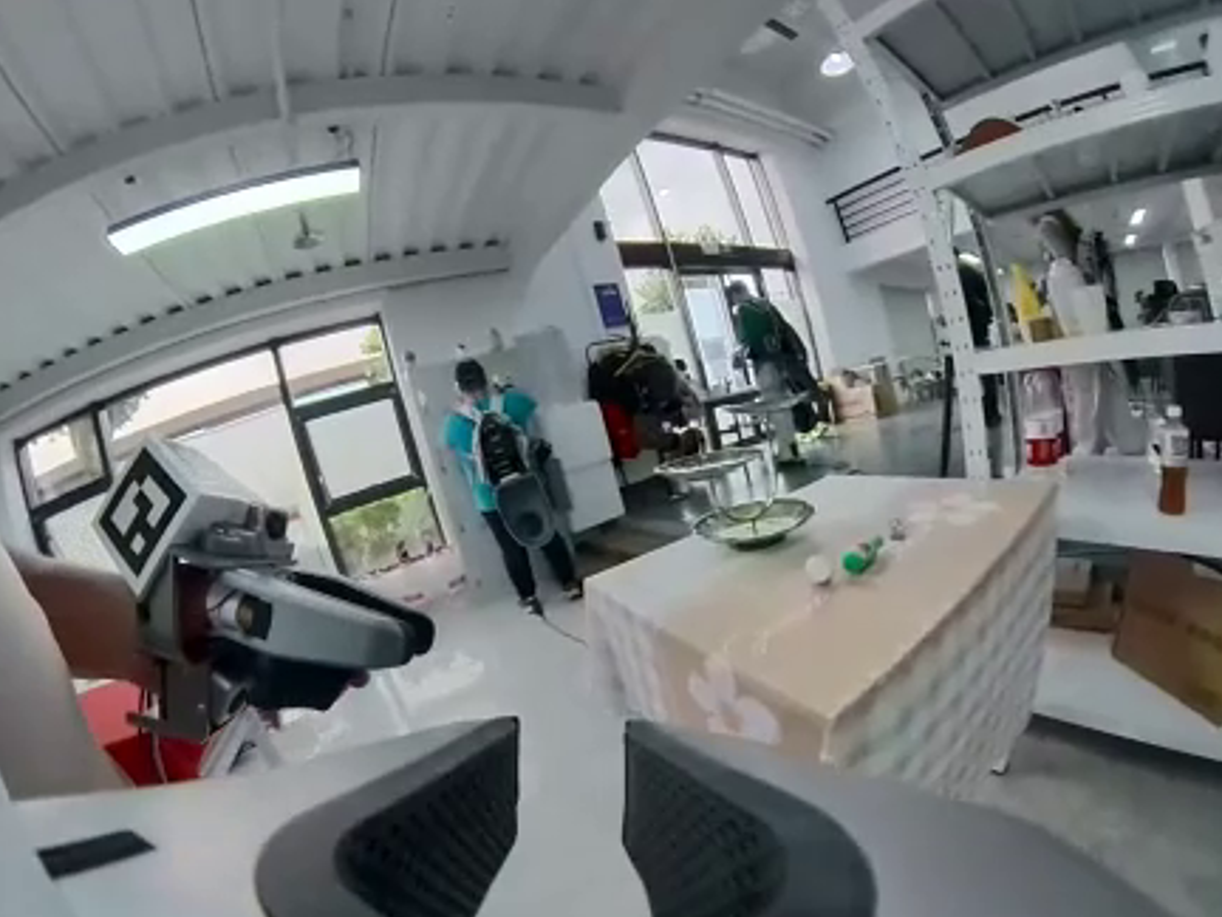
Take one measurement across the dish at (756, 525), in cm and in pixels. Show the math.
Real size ≈ 22.0 cm
Opposite edges: (700, 534), (809, 516)
Apparent size = √((809 - 700)² + (534 - 516)²) = 110 px
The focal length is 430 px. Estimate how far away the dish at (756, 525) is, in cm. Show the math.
Depth = focal length · real size / apparent size = 430 · 22.0 / 110 = 86.0 cm
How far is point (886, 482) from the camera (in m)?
0.926
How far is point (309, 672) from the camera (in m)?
0.219
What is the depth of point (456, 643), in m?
2.628
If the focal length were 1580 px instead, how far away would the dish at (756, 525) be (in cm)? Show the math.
Depth = focal length · real size / apparent size = 1580 · 22.0 / 110 = 316.0 cm
